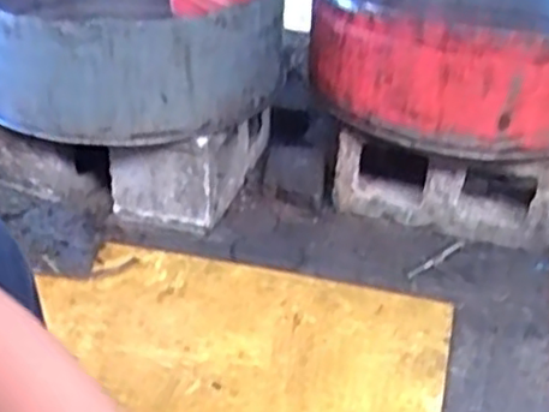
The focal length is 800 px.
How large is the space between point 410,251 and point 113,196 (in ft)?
1.734

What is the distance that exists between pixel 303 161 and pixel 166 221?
0.318 metres

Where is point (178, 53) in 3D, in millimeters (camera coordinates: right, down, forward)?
(-147, -232, 1240)

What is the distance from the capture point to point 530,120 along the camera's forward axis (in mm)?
1216

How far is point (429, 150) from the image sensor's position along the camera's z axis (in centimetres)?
126.7

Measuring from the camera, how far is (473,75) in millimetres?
1196

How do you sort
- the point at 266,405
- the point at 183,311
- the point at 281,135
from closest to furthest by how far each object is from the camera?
the point at 266,405, the point at 183,311, the point at 281,135

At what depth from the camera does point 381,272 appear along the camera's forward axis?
1.296 meters

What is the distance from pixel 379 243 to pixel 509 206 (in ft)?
0.783

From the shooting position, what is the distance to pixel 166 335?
3.810 ft

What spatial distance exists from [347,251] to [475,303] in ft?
0.788

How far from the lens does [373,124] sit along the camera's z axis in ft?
4.266

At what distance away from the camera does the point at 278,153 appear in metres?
1.581

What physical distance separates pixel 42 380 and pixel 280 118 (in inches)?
56.76

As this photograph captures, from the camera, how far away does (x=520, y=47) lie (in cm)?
117.1

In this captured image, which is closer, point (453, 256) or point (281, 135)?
point (453, 256)

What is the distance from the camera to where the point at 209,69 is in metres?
1.261

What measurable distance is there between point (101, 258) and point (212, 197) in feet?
0.726

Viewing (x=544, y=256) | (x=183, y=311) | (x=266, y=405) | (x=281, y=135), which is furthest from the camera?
(x=281, y=135)

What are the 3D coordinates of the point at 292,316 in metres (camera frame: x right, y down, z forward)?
(0.027, 0.168, 1.199)

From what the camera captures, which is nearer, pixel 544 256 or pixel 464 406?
pixel 464 406

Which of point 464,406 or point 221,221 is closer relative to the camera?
point 464,406

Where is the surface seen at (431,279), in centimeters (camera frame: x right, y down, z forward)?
(25.3, 11.8, 128.1)
